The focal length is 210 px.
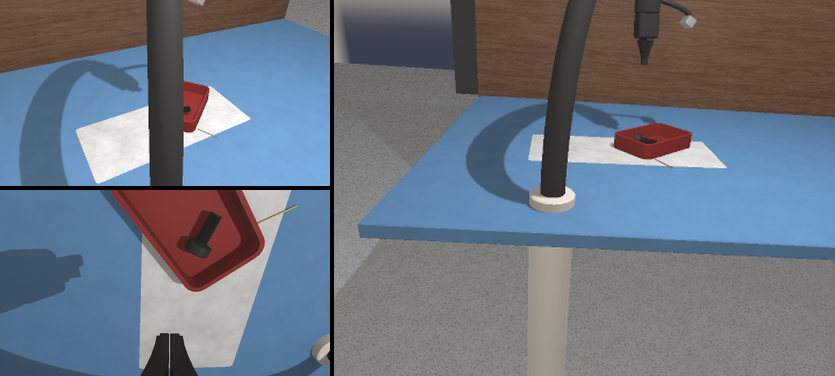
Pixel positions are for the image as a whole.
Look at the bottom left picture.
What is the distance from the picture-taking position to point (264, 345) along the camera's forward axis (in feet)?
1.54

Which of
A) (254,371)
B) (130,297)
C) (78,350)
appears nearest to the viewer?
(130,297)

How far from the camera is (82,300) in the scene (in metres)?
0.37

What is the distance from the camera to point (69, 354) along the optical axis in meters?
0.43

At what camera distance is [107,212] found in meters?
0.30

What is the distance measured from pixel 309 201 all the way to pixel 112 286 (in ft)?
1.09

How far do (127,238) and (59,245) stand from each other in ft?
0.33

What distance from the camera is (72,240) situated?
0.32 metres

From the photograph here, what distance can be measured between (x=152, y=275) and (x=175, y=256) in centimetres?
5.1

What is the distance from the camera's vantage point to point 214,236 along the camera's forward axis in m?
0.33

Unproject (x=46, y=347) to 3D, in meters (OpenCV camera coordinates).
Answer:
(-0.230, 0.126, 0.415)

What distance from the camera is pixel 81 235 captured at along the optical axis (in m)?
0.31

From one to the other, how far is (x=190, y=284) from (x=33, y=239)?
0.24m

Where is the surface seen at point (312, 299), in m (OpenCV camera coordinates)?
(0.286, 0.033, 0.416)

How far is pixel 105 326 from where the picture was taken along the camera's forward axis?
402 mm

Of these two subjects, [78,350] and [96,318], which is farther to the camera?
[78,350]
